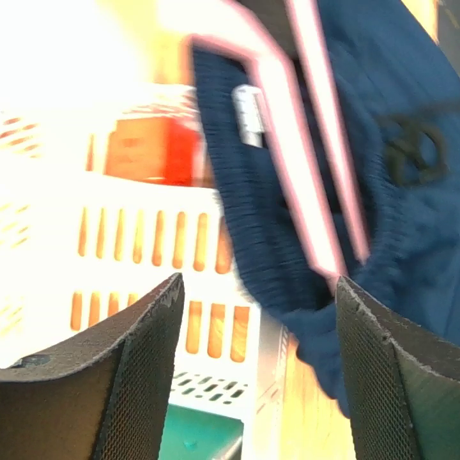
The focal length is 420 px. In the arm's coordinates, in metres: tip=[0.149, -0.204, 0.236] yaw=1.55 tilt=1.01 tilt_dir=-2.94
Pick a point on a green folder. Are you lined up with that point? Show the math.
Green folder: at (200, 435)
Going straight down, the gripper lands at: (347, 279)
Error right in the picture ~ -0.088 m
Error up in the picture ~ -0.107 m
Picture right, in the arm's axes = (cos(yaw), sin(yaw)) = (cos(1.55), sin(1.55)) = (0.021, 1.000)
Picture up, in the arm's axes = (-sin(yaw), cos(yaw)) = (-1.000, 0.021)
Move = error right * picture right + error up * picture up = -0.088 * (0.021, 1.000) + (-0.107) * (-1.000, 0.021) = (0.105, -0.090) m
Target = tip + move = (0.149, -0.204) + (0.105, -0.090) = (0.254, -0.294) m
Distance to move = sqrt(0.105**2 + (-0.090)**2) = 0.138 m
Lined up (within 0.02 m)? 0.138 >= 0.02, so no
